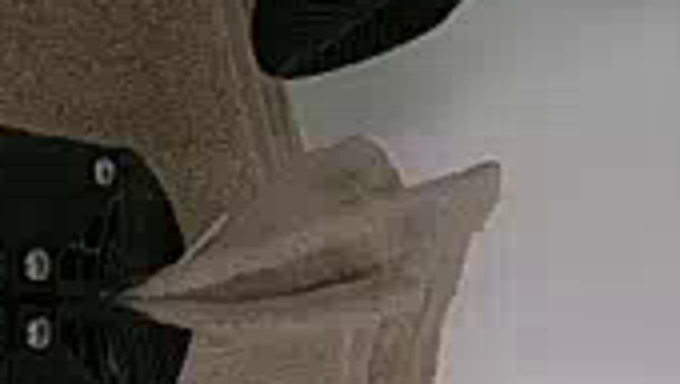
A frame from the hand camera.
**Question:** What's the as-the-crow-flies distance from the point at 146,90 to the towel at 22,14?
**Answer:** 4.1 cm.

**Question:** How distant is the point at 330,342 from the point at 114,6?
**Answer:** 12.9 cm.

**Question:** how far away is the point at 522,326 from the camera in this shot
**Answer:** 39.0 cm.

